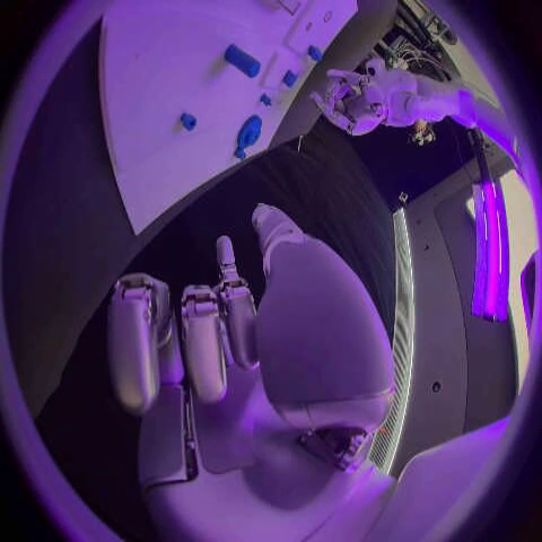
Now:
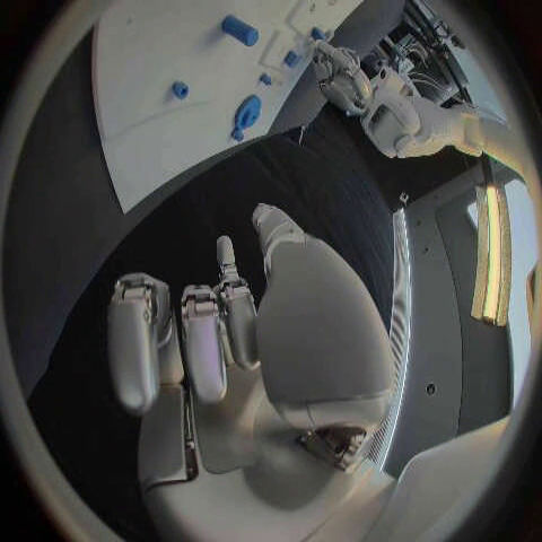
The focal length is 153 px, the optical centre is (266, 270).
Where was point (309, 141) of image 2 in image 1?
[308, 149]
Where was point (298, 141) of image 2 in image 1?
[297, 149]
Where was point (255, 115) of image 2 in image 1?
[256, 134]
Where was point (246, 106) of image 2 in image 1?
[248, 127]
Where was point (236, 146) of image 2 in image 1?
[239, 163]
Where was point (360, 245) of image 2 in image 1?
[361, 248]
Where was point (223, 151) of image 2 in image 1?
[227, 170]
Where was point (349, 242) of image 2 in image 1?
[350, 245]
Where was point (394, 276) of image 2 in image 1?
[396, 275]
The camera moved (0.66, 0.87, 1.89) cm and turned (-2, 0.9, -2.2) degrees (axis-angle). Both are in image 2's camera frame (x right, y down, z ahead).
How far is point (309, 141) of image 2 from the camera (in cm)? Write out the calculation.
In image 1: (308, 149)
Lens distortion: too large to triangulate
Depth: about 136.3 cm
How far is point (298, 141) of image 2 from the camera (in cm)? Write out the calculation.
In image 1: (297, 149)
Lens distortion: too large to triangulate
Depth: about 126.3 cm
